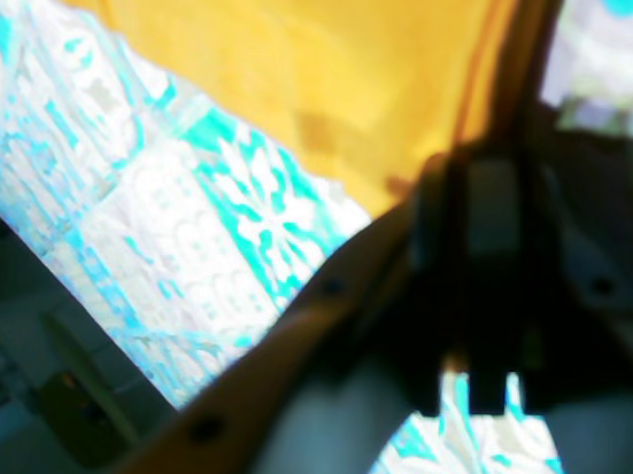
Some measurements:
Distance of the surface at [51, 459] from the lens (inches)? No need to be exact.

92 inches.

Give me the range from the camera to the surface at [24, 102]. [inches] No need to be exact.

17 inches.

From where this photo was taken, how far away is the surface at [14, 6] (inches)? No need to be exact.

13 inches.

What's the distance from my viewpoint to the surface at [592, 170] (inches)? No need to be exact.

4 inches.

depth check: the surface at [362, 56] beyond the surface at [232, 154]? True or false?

False.

